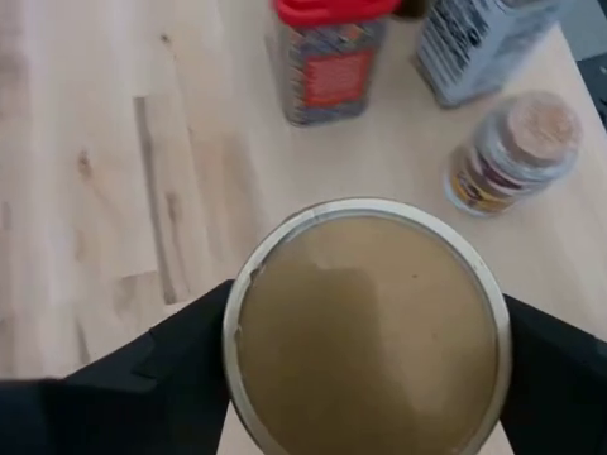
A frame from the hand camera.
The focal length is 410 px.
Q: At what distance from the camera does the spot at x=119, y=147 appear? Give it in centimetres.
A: 37.7 cm
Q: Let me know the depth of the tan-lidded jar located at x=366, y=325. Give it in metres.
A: 0.082 m
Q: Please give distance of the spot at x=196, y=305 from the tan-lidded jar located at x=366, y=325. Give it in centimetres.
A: 3.6 cm
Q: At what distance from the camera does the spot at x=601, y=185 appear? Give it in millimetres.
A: 211 mm
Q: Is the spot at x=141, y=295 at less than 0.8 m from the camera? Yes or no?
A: yes
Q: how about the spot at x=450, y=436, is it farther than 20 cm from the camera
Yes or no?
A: no
